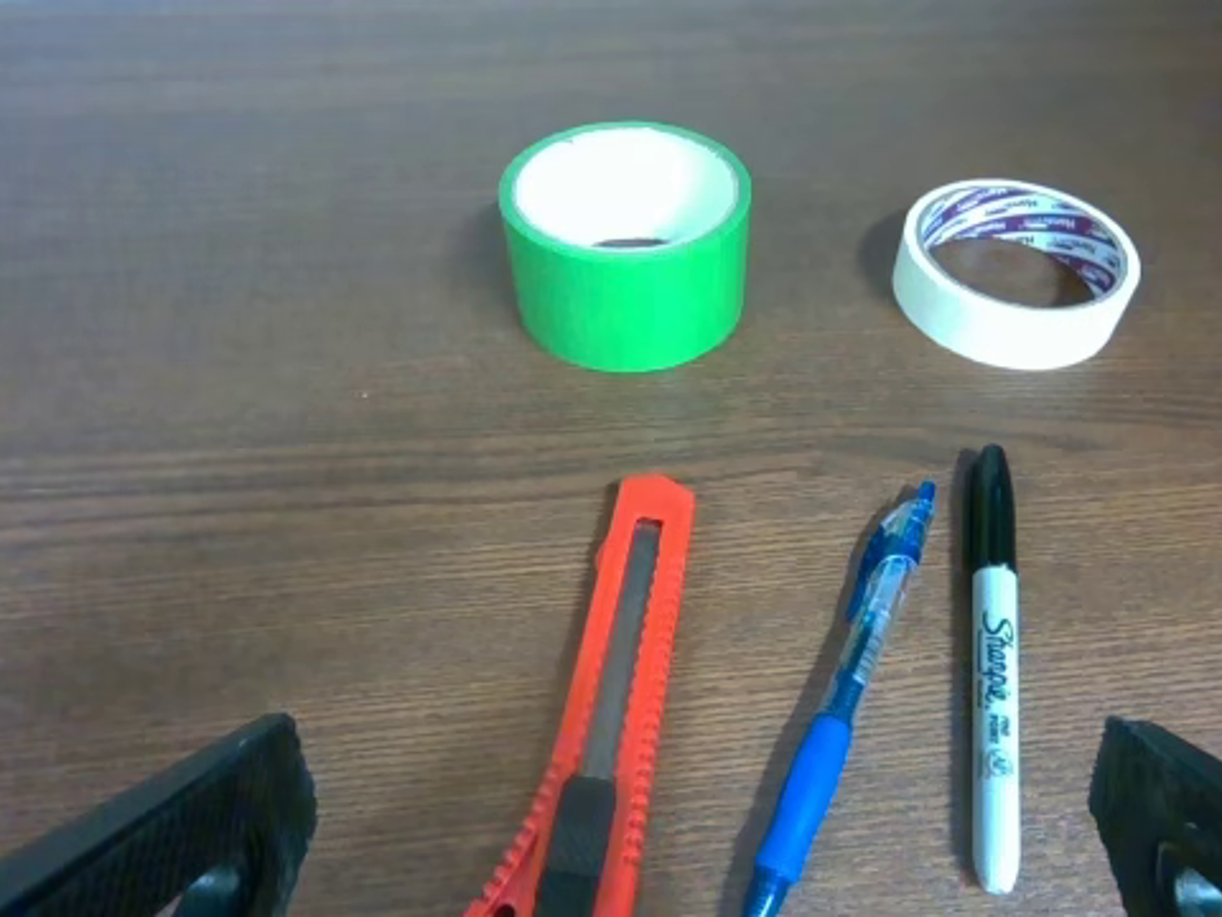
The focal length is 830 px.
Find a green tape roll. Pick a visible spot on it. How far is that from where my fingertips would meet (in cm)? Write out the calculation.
Where the fingertips would meet: pixel (706, 759), depth ≈ 9.5 cm
Green tape roll: pixel (627, 189), depth ≈ 33.6 cm
Ahead = object depth - fingertip depth = 33.6 - 9.5 = 24.1 cm
Right of the fingertips ≈ -3.3 cm
Down from the fingertips ≈ -14.3 cm
Distance = sqrt(ahead^2 + right^2 + down^2) = sqrt(24.1^2 + (-3.3)^2 + (-14.3)^2) = 28.2 cm
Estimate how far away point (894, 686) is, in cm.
22.8
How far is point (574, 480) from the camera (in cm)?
27.1
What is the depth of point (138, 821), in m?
0.067
